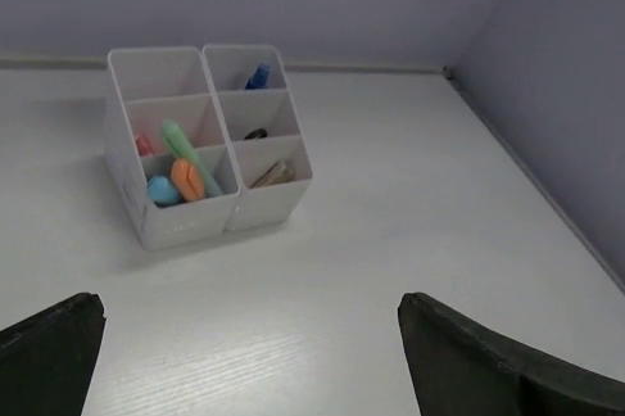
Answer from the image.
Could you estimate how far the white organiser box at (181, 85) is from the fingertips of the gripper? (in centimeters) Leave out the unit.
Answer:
43.8
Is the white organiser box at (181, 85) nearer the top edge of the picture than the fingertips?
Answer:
yes
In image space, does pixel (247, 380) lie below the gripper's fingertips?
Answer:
yes
